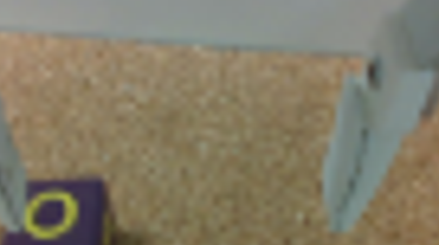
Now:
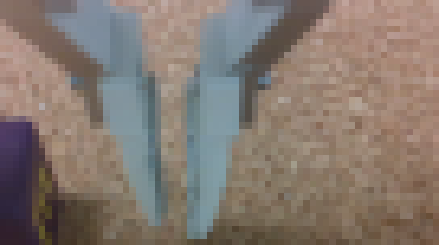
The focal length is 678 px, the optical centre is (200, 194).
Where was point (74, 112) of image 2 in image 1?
[128, 164]
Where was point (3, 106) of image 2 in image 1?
[73, 157]
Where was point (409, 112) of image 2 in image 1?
[392, 176]
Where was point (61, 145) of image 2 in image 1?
[117, 189]
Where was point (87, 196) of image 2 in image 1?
[137, 232]
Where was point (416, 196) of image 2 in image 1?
[390, 244]
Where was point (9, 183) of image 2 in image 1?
[85, 226]
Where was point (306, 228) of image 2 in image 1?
out of view
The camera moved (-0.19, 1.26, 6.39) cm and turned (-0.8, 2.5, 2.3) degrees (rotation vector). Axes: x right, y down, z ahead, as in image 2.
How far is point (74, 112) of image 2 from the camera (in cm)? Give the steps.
In image 1: (128, 164)
Lens distortion: small
Without the rotation = (128, 164) rotated by (0.8, -2.5, -2.3) degrees = (97, 158)
Shift in y = 158 − 112 = 46 px
Pixels from centre = 158 − 194 = -36 px
Depth = (focal length × move down − pixels from centre × move ahead) ÷ shift = (678 × 1.26 − (-36) × 6.39) ÷ 46 = (854.28 − (-230.04)) ÷ 46 = 1084.32 ÷ 46 = 23.6 cm
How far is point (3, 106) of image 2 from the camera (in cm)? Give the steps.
In image 1: (73, 157)
Lens distortion: small
Without the rotation = (73, 157) rotated by (0.8, -2.5, -2.3) degrees = (40, 153)
Shift in y = 153 − 106 = 47 px
Pixels from centre = 153 − 194 = -41 px
Depth = (focal length × move down − pixels from centre × move ahead) ÷ shift = (678 × 1.26 − (-41) × 6.39) ÷ 47 = (854.28 − (-261.99)) ÷ 47 = 1116.27 ÷ 47 = 23.8 cm
